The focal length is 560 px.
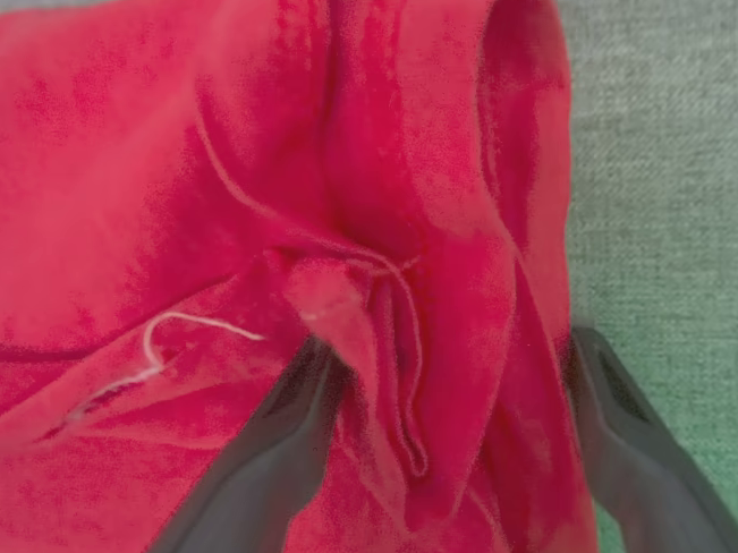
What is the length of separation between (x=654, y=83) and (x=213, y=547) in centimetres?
9.0

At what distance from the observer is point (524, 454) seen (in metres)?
0.095

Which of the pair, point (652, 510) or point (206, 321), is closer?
point (652, 510)

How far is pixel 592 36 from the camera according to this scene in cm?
8.5

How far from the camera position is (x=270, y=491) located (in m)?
0.077

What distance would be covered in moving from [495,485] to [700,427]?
0.036 m

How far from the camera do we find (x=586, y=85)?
8.6 centimetres

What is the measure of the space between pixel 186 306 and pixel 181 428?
0.090ft

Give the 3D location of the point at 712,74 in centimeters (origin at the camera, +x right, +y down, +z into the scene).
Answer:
(5.4, -3.2, 8.0)

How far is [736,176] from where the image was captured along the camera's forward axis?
0.081 meters

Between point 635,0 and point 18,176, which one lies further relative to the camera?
point 18,176

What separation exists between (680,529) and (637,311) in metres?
0.037

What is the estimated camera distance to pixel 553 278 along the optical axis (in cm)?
8.8

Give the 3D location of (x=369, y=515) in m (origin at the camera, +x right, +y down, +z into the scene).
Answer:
(0.000, 0.044, 0.106)

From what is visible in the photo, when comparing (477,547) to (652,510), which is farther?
(477,547)

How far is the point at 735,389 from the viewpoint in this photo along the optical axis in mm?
86

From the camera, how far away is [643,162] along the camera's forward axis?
8.5cm
